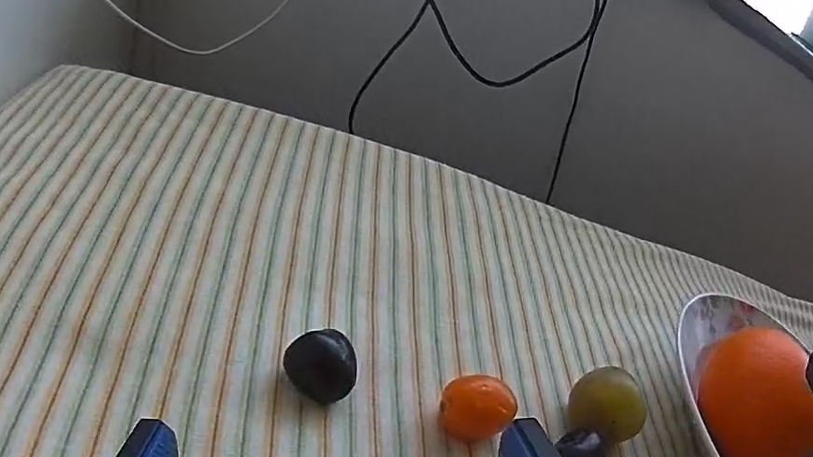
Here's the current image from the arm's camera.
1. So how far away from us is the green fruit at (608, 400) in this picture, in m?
About 0.205 m.
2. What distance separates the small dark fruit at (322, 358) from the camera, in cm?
Close to 19.0 cm.
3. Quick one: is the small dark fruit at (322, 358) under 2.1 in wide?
yes
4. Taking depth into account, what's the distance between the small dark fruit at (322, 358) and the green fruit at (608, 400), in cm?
It comes to 11.5 cm.
